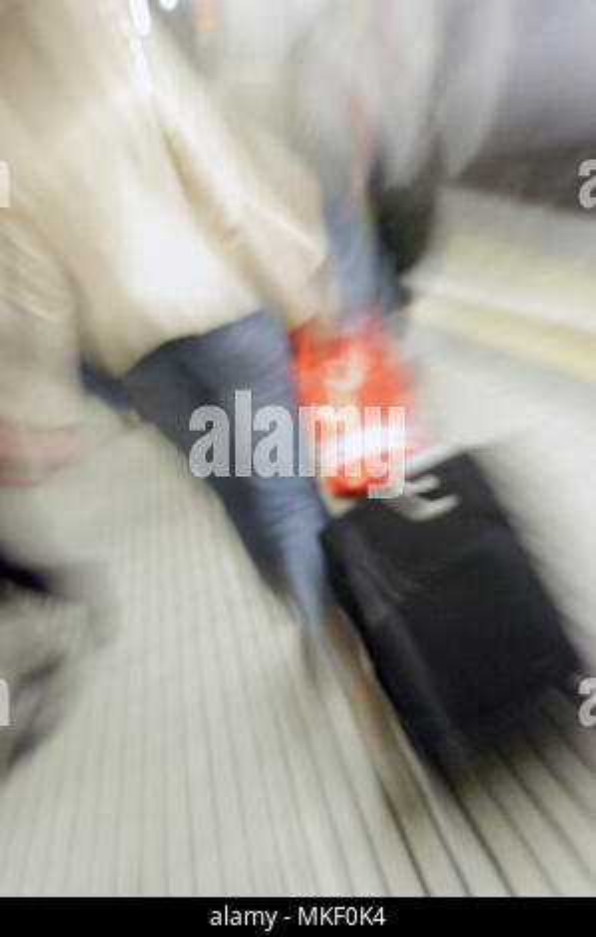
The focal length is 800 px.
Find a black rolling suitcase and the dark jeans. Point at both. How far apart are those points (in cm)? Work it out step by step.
Black rolling suitcase: at (447, 607), depth ≈ 151.7 cm
Dark jeans: at (244, 499), depth ≈ 169.8 cm
Offset in the image plane ≈ 44.2 cm
Depth offset = 169.8 - 151.7 = 18.1 cm
Distance = √(offset in the image plane² + depth offset²) = √(44.2² + 18.1²) = 47.8 cm
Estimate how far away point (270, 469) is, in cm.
165.0
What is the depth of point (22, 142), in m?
1.263
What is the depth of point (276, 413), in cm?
160.3
